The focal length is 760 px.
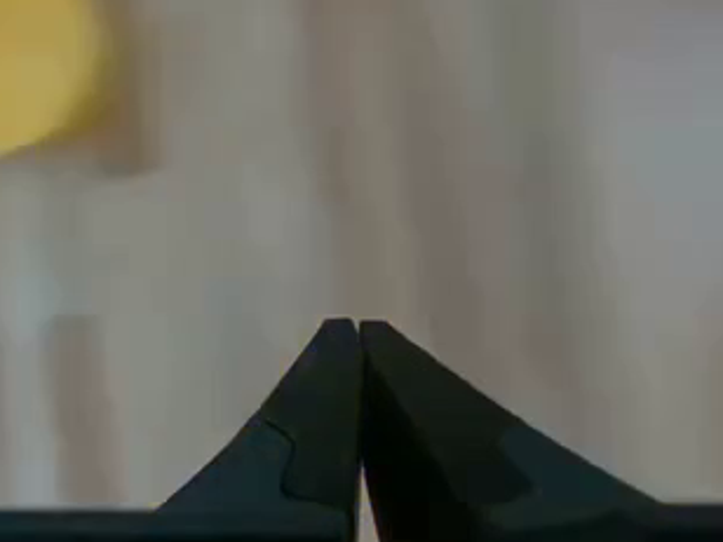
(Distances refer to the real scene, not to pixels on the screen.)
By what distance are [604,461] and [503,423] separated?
33.8 centimetres

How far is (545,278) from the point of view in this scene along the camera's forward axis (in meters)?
0.389

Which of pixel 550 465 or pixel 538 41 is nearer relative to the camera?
pixel 550 465

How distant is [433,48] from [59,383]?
28.6 centimetres

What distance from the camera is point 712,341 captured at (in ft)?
1.237

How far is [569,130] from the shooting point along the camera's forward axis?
384mm

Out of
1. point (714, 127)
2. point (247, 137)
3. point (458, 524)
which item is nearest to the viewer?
point (458, 524)

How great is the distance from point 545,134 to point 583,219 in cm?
4.5

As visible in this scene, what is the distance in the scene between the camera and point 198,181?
42.0 cm

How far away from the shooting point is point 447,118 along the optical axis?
394 millimetres

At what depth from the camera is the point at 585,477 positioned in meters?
0.067

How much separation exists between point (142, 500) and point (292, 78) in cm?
25.3

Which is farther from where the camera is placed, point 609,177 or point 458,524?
point 609,177

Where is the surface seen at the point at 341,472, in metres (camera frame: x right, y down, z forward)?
(-0.002, 0.017, 0.065)

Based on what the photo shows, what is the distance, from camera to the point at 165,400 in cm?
42.9

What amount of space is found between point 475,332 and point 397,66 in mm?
142

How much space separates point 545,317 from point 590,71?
0.404ft

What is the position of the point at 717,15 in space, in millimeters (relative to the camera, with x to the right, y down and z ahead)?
(167, -121, 370)

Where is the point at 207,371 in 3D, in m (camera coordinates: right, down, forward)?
(-0.086, 0.056, 0.423)

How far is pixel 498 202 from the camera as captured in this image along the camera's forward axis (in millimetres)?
392

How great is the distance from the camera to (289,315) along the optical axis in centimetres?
41.3

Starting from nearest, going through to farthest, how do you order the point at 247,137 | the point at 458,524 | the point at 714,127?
1. the point at 458,524
2. the point at 714,127
3. the point at 247,137
